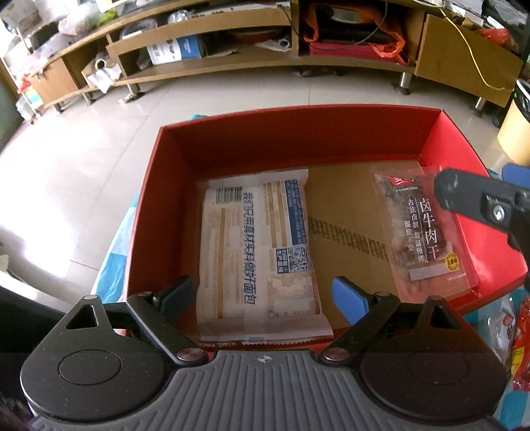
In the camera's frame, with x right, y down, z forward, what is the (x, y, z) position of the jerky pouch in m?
(0.137, 0.007, 0.185)
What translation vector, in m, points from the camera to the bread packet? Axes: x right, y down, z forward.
(-0.004, 0.023, 0.179)
